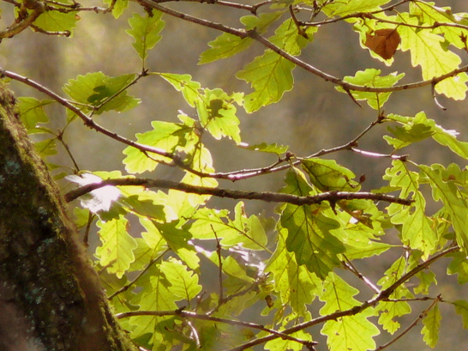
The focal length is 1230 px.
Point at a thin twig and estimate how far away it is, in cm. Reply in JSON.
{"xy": [238, 194], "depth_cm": 114.7}
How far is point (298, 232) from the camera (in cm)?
114.1
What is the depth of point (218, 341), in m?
1.209
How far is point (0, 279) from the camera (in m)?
0.966
